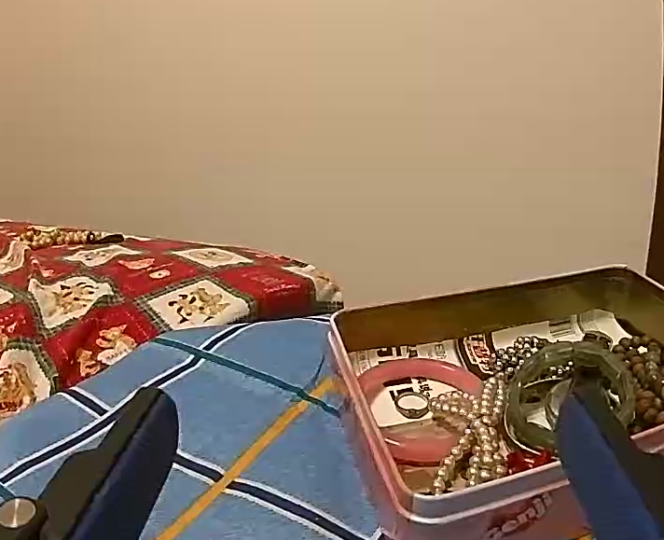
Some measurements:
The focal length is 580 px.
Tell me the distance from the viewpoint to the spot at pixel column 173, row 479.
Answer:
9.7 in
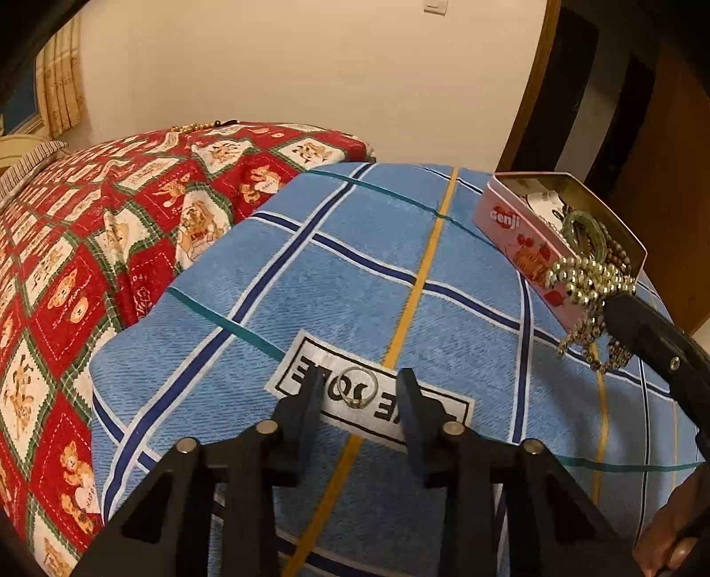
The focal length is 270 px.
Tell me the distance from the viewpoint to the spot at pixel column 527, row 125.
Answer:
32.1 in
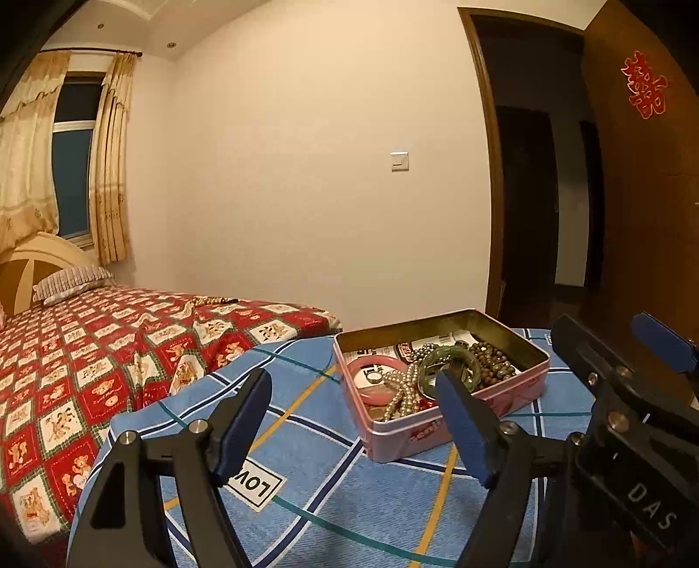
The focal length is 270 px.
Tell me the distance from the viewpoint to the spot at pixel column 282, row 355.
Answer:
12.8 in
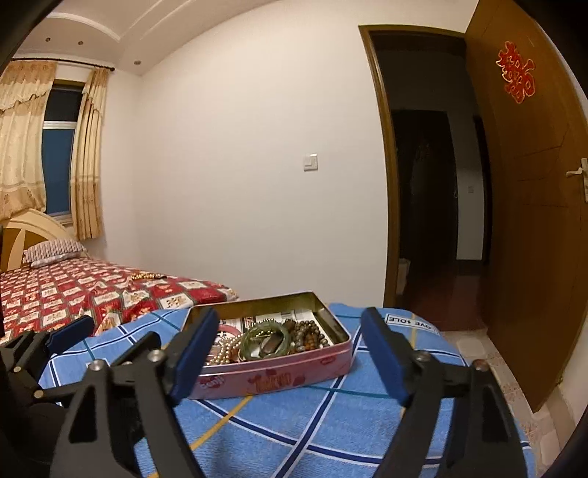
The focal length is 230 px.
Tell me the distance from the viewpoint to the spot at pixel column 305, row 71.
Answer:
45.5 in
